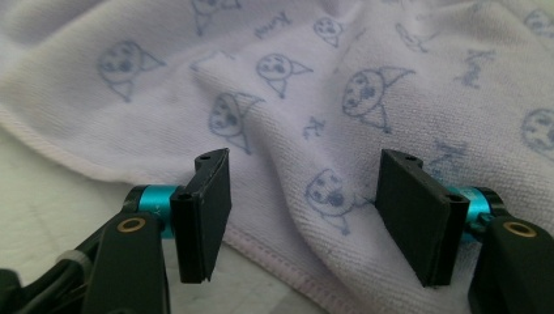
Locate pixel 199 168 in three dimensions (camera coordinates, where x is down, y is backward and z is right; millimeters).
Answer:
(3, -85, -23)

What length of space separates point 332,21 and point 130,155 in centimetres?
13.6

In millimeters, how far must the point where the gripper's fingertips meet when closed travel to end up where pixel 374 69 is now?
57

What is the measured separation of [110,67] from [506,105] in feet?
0.500

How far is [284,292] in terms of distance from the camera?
96mm

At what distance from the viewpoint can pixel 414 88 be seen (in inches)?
4.33

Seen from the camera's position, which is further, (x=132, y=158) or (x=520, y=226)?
(x=132, y=158)

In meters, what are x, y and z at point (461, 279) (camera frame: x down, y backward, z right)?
(0.033, -0.076, 0.050)

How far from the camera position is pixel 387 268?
8.0 cm

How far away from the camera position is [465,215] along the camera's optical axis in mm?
67

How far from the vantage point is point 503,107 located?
0.335 feet

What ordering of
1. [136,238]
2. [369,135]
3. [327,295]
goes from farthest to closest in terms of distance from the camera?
1. [369,135]
2. [327,295]
3. [136,238]

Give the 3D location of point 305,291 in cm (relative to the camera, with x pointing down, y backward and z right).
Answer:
(3.9, -8.3, 0.8)

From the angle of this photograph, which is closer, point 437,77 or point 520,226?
point 520,226

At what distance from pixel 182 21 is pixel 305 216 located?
0.108m

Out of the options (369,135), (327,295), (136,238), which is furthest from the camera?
(369,135)

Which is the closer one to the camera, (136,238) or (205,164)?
(136,238)

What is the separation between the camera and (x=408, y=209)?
0.262 ft

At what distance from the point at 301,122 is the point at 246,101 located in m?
0.024

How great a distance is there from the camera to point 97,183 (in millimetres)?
94

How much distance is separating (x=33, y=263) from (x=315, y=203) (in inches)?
3.64

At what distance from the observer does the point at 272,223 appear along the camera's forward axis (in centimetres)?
9.2

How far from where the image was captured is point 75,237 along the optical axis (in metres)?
0.096

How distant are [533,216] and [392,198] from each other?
0.130 feet

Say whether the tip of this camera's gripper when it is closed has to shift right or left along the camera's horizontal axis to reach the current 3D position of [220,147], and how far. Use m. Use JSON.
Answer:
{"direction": "left", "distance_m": 0.030}

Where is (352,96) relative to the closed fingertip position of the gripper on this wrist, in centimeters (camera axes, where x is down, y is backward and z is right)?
(-3.3, -0.6, 2.2)

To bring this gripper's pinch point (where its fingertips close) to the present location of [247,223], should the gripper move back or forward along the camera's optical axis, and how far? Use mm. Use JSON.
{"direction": "back", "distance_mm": 22}
